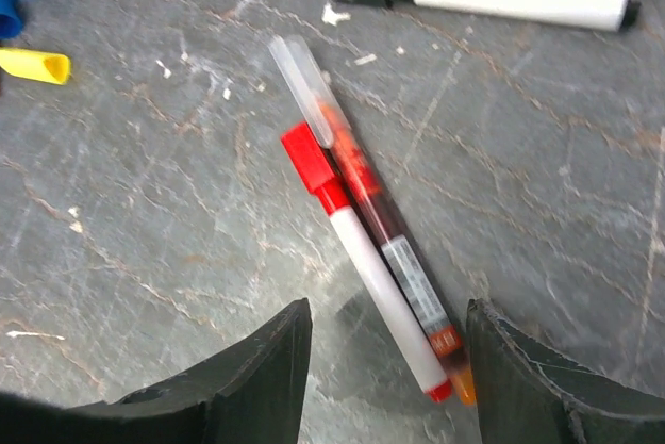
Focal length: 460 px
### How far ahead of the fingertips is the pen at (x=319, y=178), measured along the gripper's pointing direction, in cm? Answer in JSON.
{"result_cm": 4}

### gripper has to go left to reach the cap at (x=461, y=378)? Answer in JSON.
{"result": false}

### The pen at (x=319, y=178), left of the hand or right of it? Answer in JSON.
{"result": "left"}

